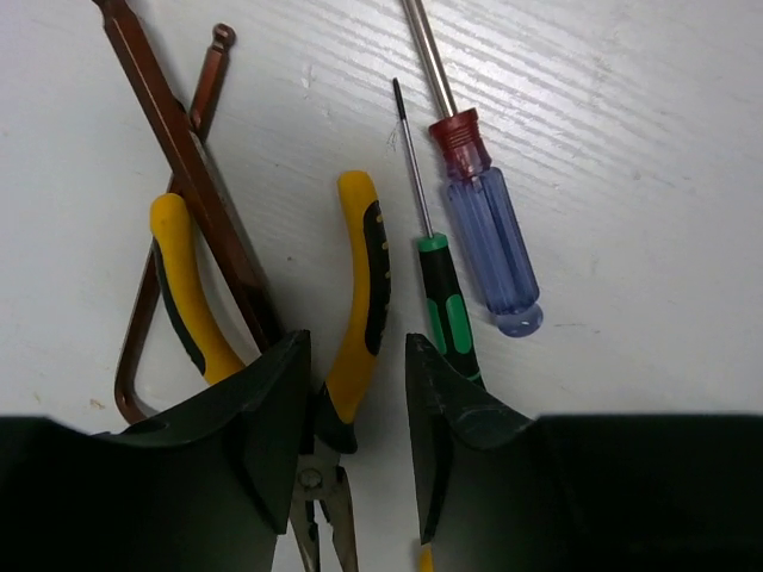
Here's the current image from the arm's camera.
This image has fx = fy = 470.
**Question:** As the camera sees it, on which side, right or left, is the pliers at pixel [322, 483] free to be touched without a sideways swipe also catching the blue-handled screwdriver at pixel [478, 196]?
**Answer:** left

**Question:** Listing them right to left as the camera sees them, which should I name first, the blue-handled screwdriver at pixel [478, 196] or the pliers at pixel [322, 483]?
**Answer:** the blue-handled screwdriver

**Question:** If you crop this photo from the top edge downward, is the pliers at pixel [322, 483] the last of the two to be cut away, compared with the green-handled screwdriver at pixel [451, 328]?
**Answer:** yes

